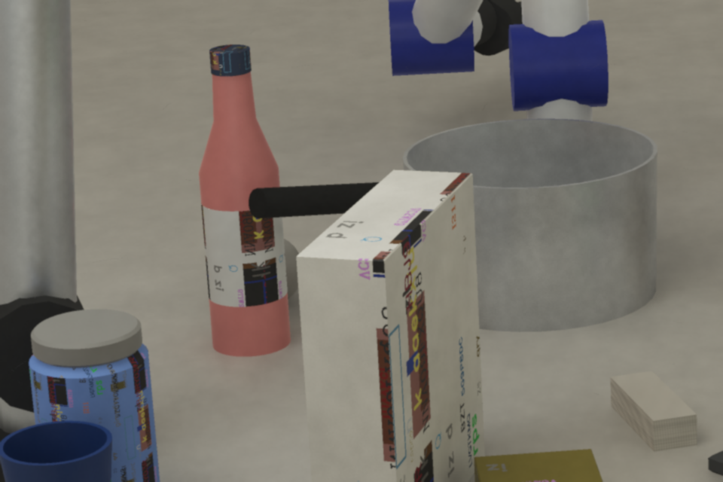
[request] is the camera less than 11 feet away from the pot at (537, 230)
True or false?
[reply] true
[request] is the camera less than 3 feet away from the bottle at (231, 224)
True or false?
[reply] false
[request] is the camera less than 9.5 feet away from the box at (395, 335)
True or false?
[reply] true
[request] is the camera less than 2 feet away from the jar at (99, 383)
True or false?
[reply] false
